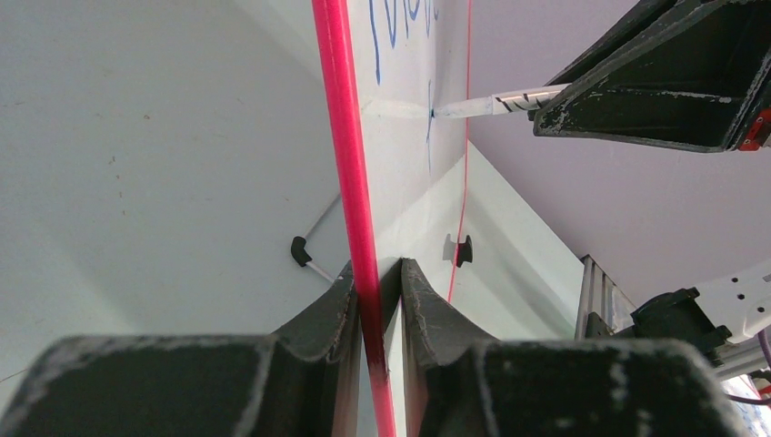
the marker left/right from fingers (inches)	3 right
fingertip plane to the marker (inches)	3
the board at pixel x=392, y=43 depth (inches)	4
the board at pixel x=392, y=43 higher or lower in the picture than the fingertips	higher
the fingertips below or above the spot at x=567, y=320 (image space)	above
